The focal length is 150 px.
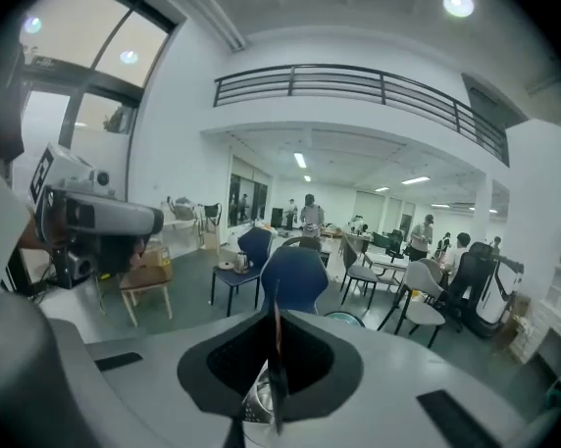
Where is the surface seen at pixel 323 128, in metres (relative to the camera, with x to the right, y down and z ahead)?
(0.743, -1.655, 2.337)

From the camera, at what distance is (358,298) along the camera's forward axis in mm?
2004

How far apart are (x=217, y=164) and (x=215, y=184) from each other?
0.547 m

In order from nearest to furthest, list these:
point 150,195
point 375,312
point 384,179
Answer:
point 375,312, point 150,195, point 384,179

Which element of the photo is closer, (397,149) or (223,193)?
(397,149)

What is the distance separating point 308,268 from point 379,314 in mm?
1634

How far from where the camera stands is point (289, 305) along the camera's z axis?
1.048 m

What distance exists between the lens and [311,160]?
4.968 meters

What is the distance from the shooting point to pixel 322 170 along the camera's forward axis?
5.646 metres

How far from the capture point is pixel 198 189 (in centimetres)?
312.4

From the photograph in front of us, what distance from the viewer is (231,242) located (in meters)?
4.143

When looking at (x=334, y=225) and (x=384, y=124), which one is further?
(x=334, y=225)

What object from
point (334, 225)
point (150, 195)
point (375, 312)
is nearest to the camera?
point (375, 312)

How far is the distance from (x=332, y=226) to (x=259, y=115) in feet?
16.976

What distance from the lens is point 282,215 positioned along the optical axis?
633.9 cm

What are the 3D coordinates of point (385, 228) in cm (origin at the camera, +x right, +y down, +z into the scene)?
(480.8, 14.0, 602.7)

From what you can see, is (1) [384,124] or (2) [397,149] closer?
(1) [384,124]

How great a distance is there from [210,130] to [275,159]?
10.243 feet

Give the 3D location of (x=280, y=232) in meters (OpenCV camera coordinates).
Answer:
(0.024, 0.382, 6.396)

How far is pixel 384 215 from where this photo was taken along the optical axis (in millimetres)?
5720

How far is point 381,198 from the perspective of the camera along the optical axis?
5762 mm

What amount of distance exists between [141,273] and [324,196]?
6287mm

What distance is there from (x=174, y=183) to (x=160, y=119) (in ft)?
3.989
